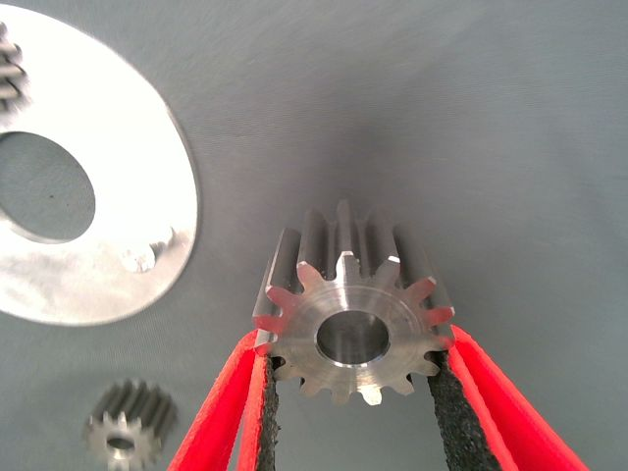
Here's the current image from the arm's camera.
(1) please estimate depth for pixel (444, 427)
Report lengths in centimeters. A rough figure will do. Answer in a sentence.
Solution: The z-distance from the camera to pixel (444, 427) is 8 cm.
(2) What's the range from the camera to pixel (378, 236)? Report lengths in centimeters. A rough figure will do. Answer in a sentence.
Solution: The z-distance from the camera to pixel (378, 236) is 8 cm.
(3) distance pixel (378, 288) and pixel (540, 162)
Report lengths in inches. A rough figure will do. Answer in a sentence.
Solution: As the crow flies, pixel (378, 288) to pixel (540, 162) is 5 in.
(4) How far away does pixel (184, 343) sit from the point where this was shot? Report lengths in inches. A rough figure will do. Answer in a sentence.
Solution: In camera coordinates, pixel (184, 343) has a depth of 8 in.
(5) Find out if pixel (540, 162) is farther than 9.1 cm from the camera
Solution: Yep.
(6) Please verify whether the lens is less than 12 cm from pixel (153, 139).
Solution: Nope.
